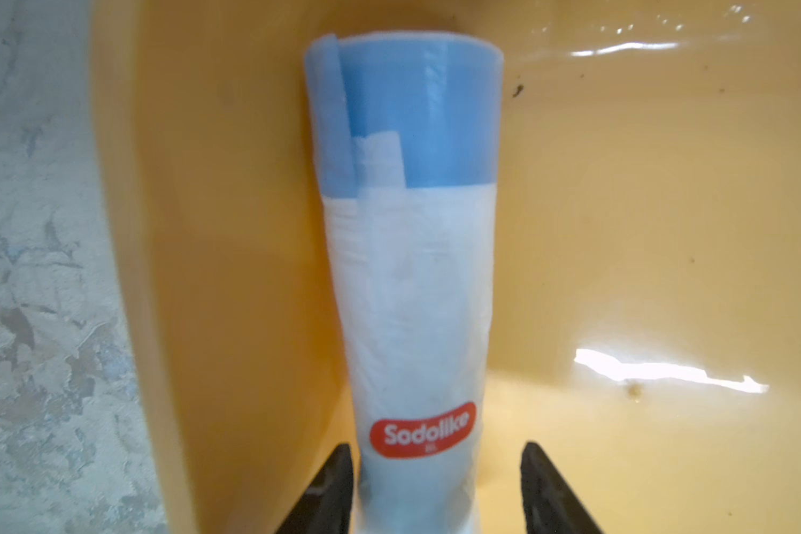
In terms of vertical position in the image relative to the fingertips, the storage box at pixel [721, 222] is further up.
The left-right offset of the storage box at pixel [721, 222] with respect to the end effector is 8 centimeters to the right.
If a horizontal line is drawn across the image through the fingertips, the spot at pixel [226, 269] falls above it.
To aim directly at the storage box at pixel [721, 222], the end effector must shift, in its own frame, up.
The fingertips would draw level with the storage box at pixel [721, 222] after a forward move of 4 centimeters.
